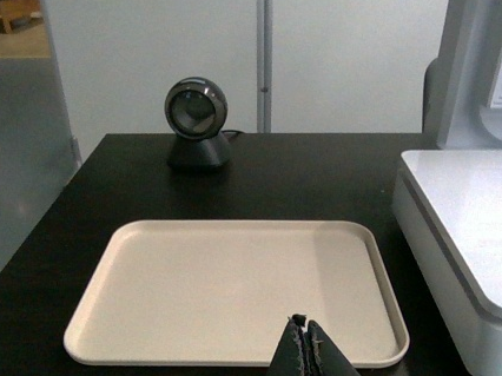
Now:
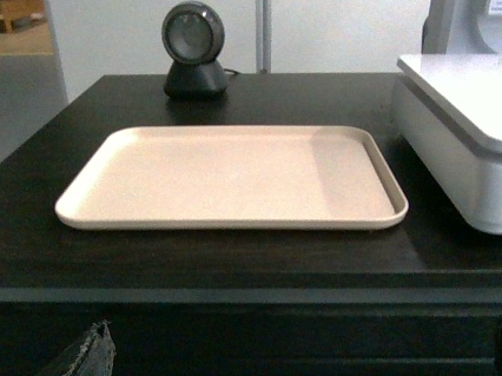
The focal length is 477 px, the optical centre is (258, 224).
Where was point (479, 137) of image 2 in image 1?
[479, 295]
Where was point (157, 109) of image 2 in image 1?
[160, 183]
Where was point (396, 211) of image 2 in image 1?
[398, 345]
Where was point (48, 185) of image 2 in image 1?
[56, 297]
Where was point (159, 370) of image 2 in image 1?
out of view
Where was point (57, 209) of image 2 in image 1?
[65, 340]
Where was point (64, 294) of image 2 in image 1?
out of view
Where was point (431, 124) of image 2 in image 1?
[433, 249]
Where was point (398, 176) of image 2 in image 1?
[399, 289]
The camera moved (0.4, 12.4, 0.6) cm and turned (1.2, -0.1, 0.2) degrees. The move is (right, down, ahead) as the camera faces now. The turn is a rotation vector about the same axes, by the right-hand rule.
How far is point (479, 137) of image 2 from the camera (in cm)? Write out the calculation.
Match in image 1: (479, 295)
Lens distortion: small
Corrected for the turn = (479, 295) rotated by (-1.2, 0.1, -0.2) degrees = (481, 305)
Disparity in y = 305 − 137 = 168 px
Pixels from centre = 305 − 224 = 81 px
Depth = (focal length × move down − pixels from centre × move ahead) / disparity = (477 × 12.4 − 81 × 0.6) / 168 = (5914.8 − 48.6) / 168 = 5866.2 / 168 = 34.9 cm
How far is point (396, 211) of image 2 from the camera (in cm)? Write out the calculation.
Match in image 1: (398, 345)
Lens distortion: small
Corrected for the turn = (398, 345) rotated by (-1.2, 0.1, -0.2) degrees = (400, 355)
Disparity in y = 355 − 211 = 144 px
Pixels from centre = 355 − 224 = 131 px
Depth = (focal length × move down − pixels from centre × move ahead) / disparity = (477 × 12.4 − 131 × 0.6) / 144 = (5914.8 − 78.6) / 144 = 5836.2 / 144 = 40.5 cm
